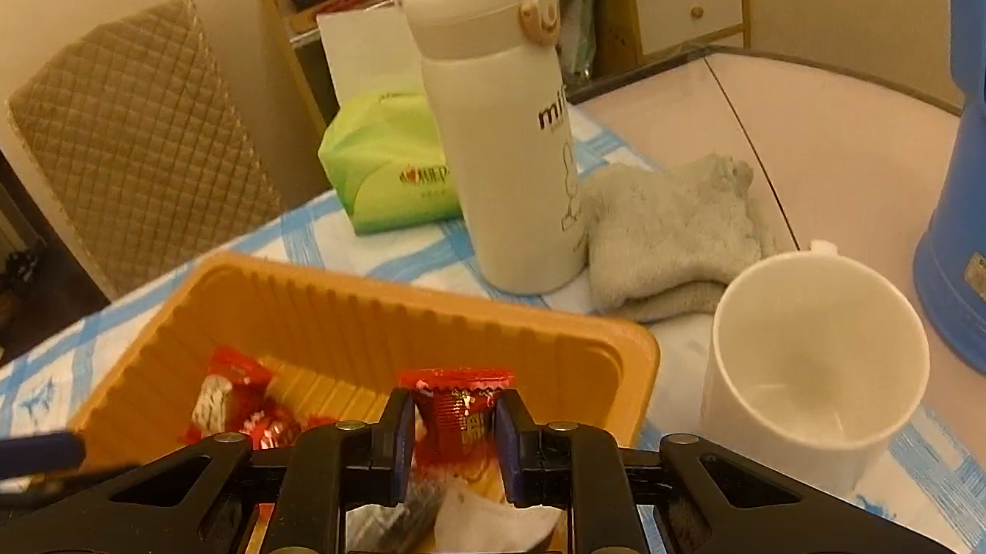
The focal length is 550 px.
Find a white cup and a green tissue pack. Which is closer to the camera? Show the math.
White cup: at (816, 373), depth ~ 19.4 cm
Green tissue pack: at (383, 161), depth ~ 36.0 cm
Depths: 19.4 < 36.0
Answer: white cup
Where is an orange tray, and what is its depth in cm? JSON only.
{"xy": [334, 337], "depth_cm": 28.6}
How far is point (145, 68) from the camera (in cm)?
83.7
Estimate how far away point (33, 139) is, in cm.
79.3
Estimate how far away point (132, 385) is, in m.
0.272
